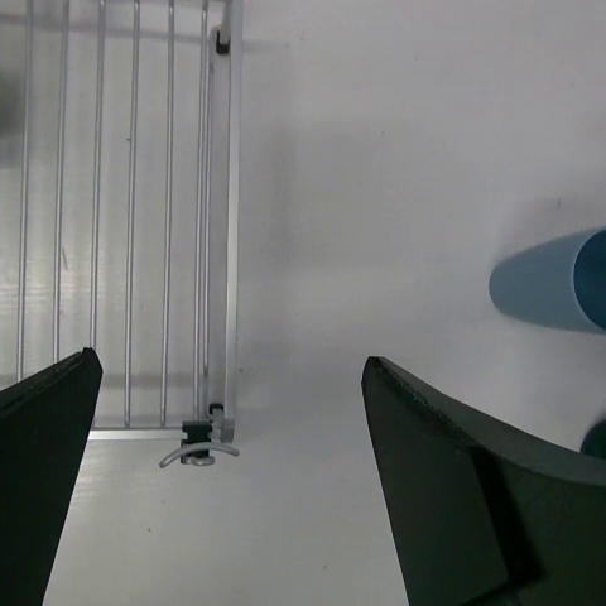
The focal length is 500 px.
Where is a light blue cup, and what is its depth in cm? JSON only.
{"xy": [583, 280], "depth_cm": 40.6}
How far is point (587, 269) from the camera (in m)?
0.40
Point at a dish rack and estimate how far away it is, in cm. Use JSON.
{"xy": [72, 230], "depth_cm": 37.4}
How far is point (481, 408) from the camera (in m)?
0.43
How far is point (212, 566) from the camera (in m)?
0.39
